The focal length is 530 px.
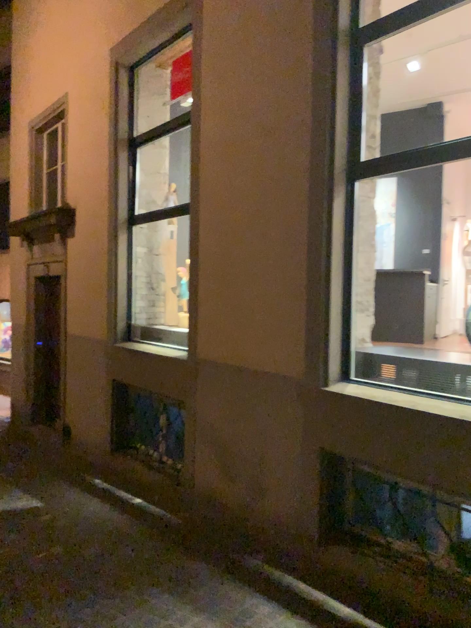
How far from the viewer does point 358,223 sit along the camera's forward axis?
3498 millimetres

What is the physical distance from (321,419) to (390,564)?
2.94 feet

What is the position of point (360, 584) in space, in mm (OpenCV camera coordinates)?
(727, 1595, 3027)

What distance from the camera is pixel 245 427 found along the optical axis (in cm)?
394

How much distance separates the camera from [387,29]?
125 inches

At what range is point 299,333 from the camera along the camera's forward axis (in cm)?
349

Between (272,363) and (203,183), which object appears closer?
(272,363)

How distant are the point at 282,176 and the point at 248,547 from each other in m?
2.56

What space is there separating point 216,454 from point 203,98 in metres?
2.93

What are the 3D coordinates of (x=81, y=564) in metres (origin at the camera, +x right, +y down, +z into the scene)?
(-1.00, 1.68, 3.43)

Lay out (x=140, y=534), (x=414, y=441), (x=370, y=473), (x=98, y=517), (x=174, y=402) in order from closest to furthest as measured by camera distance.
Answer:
(x=414, y=441)
(x=370, y=473)
(x=140, y=534)
(x=98, y=517)
(x=174, y=402)

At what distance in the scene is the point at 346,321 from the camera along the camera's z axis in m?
3.39

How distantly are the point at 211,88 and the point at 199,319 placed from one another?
189 centimetres

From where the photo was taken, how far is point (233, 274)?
159 inches

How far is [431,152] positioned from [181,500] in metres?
3.35

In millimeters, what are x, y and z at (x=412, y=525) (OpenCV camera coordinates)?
(1014, 1244, 3000)

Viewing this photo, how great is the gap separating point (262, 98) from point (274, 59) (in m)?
0.27

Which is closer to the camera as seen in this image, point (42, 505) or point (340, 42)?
point (340, 42)

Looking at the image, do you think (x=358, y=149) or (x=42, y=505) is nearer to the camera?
(x=358, y=149)

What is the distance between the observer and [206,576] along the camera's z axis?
3.22 metres

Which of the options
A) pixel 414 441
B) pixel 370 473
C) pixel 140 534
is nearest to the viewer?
pixel 414 441

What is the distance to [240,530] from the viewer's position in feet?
12.7

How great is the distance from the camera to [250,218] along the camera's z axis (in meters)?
3.89
